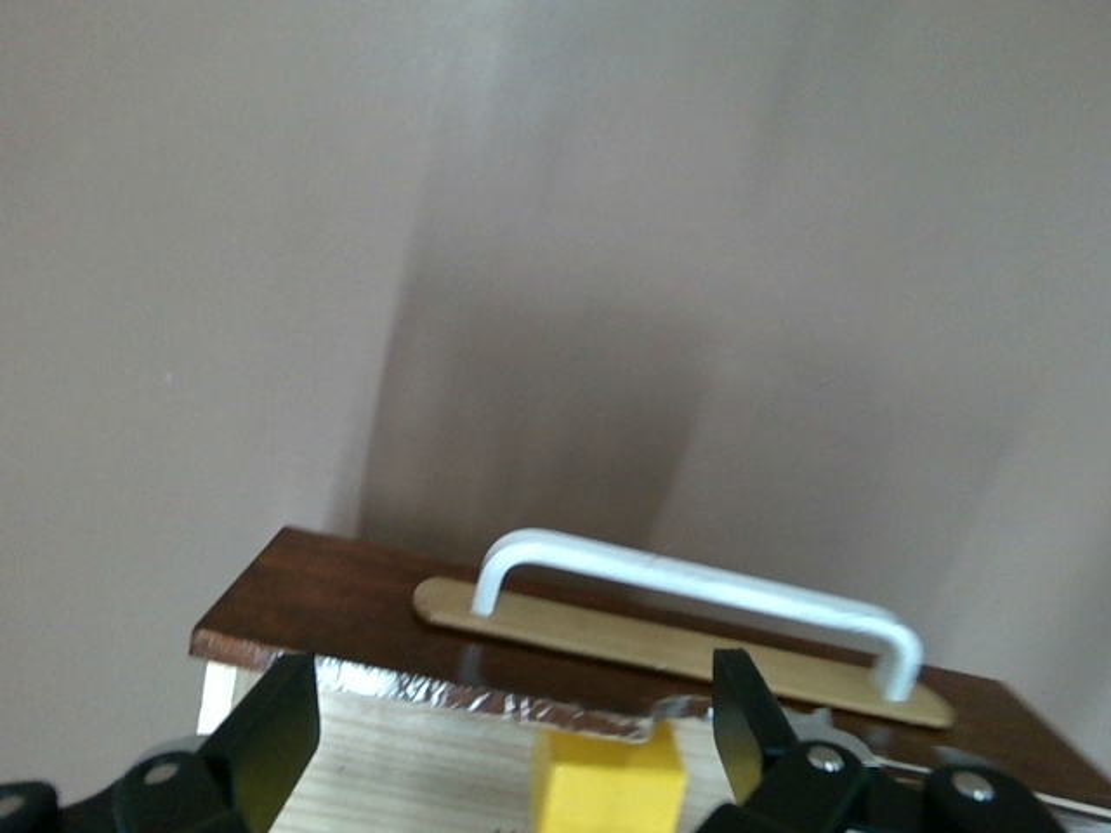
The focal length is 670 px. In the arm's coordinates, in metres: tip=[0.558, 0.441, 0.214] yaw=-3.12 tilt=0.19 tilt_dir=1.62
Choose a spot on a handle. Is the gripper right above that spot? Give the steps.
Handle: pixel (542, 547)
Where the gripper would land: (524, 538)
Offset right in the image ≈ 0.006 m
Offset up in the image ≈ -0.003 m
Image right, in the arm's axes = (cos(yaw), sin(yaw)) = (cos(-3.12), sin(-3.12)) = (-1.000, -0.022)
Image up, in the arm's axes = (-sin(yaw), cos(yaw)) = (0.022, -1.000)
Move = offset right × image right + offset up × image up = 0.006 × (-1.000, -0.022) + (-0.003) × (0.022, -1.000) = (-0.006, 0.003) m
New position = tip + move = (0.558, 0.441) + (-0.006, 0.003) = (0.552, 0.444) m
Length of the move = √((-0.006)² + 0.003²) = 0.007 m
Lined up (within 0.02 m)? 0.007 < 0.02, so yes
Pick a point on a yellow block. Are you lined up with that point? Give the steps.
Yellow block: pixel (599, 785)
Where the gripper would land: (524, 538)
Offset right in the image ≈ 0.024 m
Offset up in the image ≈ -0.084 m
Image right, in the arm's axes = (cos(yaw), sin(yaw)) = (cos(-3.12), sin(-3.12)) = (-1.000, -0.022)
Image up, in the arm's axes = (-sin(yaw), cos(yaw)) = (0.022, -1.000)
Move = offset right × image right + offset up × image up = 0.024 × (-1.000, -0.022) + (-0.084) × (0.022, -1.000) = (-0.026, 0.083) m
New position = tip + move = (0.558, 0.441) + (-0.026, 0.083) = (0.532, 0.524) m
Length of the move = √((-0.026)² + 0.083²) = 0.087 m
Lined up (within 0.02 m)? 0.087 ≥ 0.02, so no
